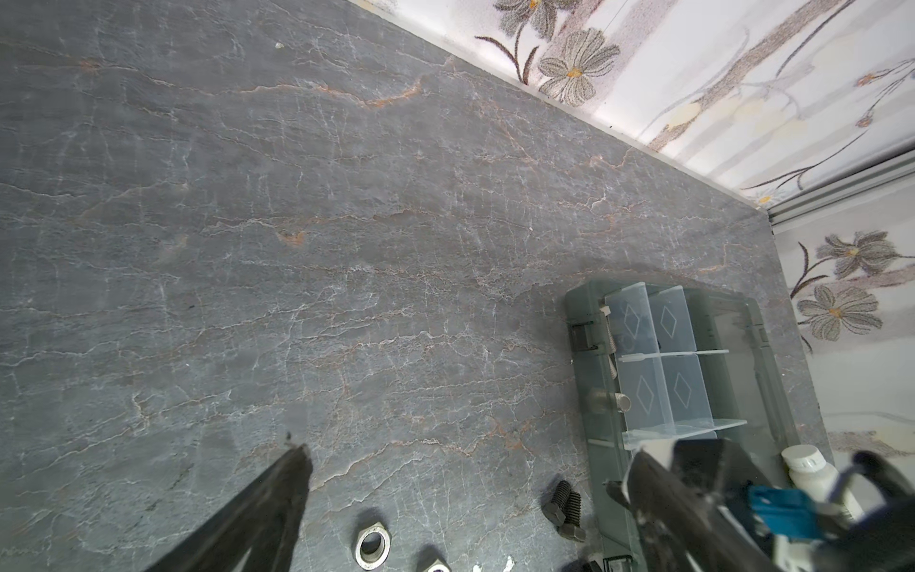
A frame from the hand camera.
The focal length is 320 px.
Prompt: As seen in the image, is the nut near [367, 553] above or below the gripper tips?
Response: below

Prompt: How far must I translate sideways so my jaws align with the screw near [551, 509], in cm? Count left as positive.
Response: -7.4

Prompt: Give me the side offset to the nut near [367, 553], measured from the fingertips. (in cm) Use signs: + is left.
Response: +6.8

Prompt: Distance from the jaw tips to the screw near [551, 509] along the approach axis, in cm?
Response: 10.0

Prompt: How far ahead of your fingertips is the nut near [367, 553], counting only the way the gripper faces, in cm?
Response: 5.6

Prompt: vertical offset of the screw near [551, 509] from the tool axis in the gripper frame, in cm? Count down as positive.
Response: +19.8

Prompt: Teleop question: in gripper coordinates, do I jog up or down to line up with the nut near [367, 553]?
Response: down

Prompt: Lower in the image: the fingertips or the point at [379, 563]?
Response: the point at [379, 563]

